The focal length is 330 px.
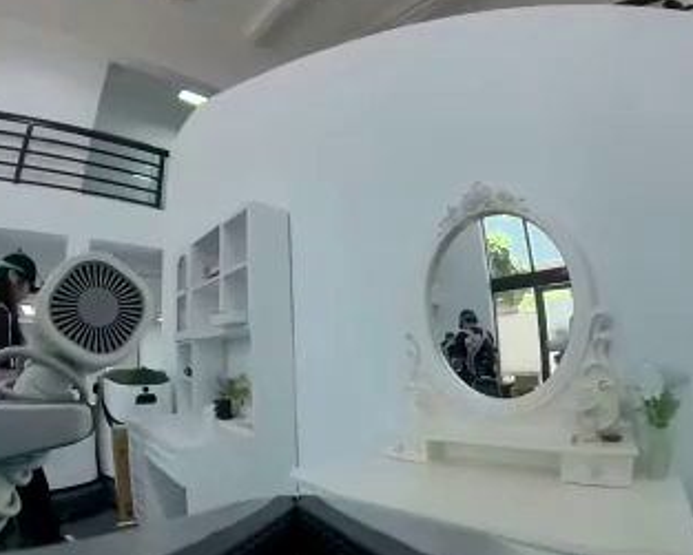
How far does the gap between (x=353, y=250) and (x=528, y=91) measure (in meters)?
0.90

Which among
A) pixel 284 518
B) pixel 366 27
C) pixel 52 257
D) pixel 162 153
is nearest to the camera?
pixel 284 518

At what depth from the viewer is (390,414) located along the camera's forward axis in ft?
3.99

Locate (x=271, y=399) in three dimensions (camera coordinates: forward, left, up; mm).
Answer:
(1501, 355, -584)

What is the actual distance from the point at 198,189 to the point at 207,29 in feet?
12.04

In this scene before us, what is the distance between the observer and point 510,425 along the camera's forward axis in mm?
900

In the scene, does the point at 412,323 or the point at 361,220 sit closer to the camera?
the point at 412,323

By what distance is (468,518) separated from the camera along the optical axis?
0.55 meters

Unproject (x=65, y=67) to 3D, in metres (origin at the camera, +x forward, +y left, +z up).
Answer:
(3.072, 3.382, 2.846)

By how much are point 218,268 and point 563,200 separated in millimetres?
1663

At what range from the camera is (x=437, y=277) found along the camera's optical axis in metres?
1.19

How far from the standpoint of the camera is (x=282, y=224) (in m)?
1.78

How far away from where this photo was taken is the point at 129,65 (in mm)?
3655

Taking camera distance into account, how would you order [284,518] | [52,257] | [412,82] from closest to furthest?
1. [284,518]
2. [412,82]
3. [52,257]

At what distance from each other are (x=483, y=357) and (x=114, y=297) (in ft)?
3.54

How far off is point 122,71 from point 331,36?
3.21m

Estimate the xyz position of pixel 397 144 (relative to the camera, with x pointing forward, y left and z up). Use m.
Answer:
(1.382, -0.217, 0.552)

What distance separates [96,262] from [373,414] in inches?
49.74

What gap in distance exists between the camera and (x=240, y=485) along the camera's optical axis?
1.28m

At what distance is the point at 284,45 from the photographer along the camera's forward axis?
5079 mm

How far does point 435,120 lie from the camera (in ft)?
4.18

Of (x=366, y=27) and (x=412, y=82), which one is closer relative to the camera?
(x=412, y=82)

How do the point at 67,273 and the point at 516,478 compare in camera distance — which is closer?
the point at 67,273
